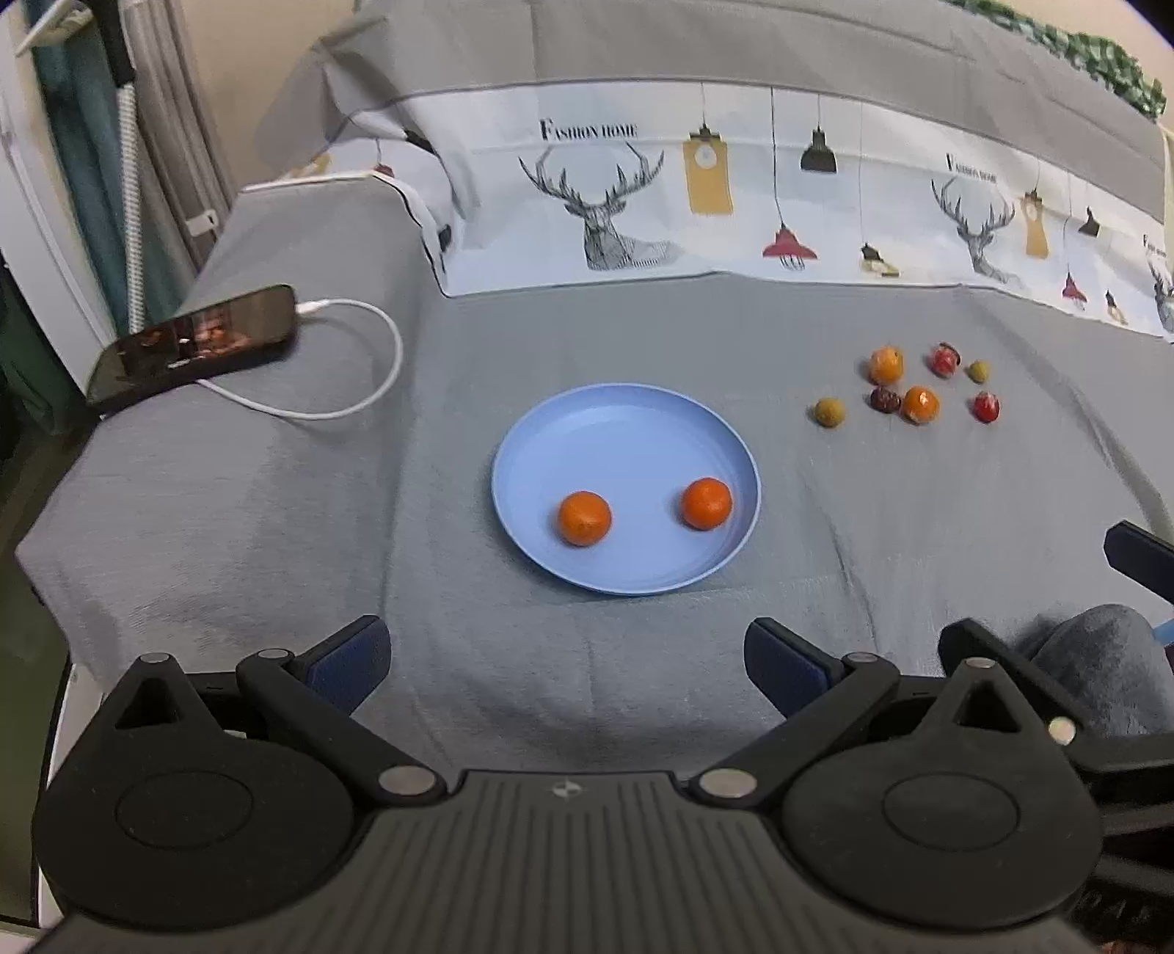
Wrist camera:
Measured from the camera, is the black phone closer or farther than the plastic-wrapped orange seen at (919, 405)?
(A) farther (B) closer
Answer:
(B)
What 3D move in camera directions (left/right, up/down, forward/back) takes the blue plate seen at (633, 445) to the position of the plastic-wrapped orange seen at (919, 405)?
(A) right: 28.6 cm; down: 4.6 cm; forward: 0.6 cm (B) left: 28.6 cm; down: 4.6 cm; forward: 0.6 cm (C) left: 28.6 cm; up: 4.6 cm; forward: 0.6 cm (D) right: 28.6 cm; up: 4.6 cm; forward: 0.6 cm
Answer:
(D)
The black phone: which way does the plastic-wrapped orange seen at (919, 405) have to move to get there, right or left?
(A) left (B) right
Answer:
(A)
Robot gripper fingers open to 10 cm: is the blue plate seen at (633, 445) narrow enough to fit between them?
(A) Yes (B) No
Answer:
(B)
